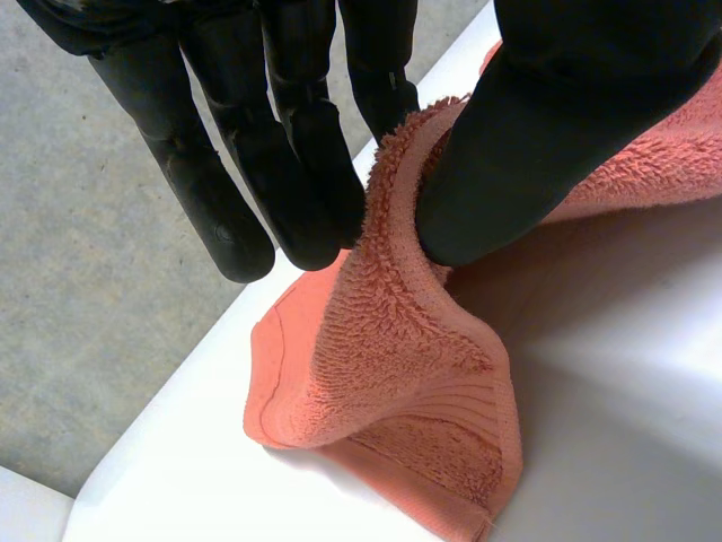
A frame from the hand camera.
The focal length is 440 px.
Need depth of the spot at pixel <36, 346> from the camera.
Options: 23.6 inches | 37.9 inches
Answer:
23.6 inches
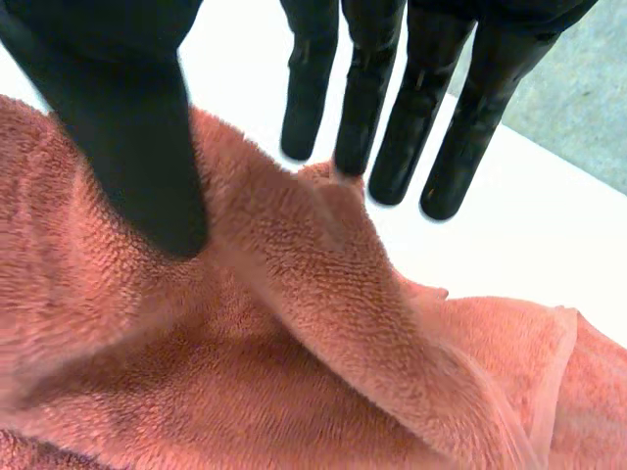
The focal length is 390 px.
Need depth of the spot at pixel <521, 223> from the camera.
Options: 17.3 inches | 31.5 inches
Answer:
17.3 inches
